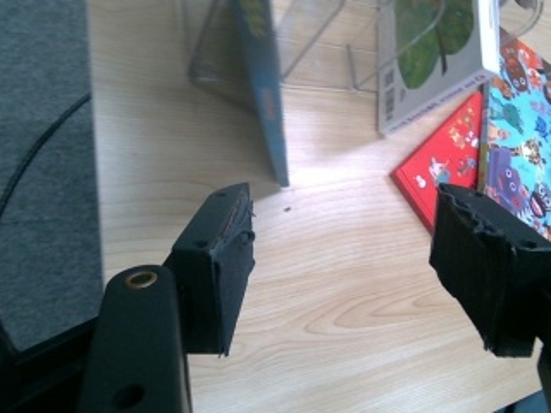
quick check: the point at [338, 195] or the point at [195, 178] closer to cam?
the point at [195, 178]

quick check: the point at [303, 332] or the point at [367, 90] closer to cam?
the point at [303, 332]

quick check: the point at [303, 379] or the point at [465, 351] closer to cam?
the point at [303, 379]

What's the distance from my viewpoint to the point at [209, 179]?
0.300 m

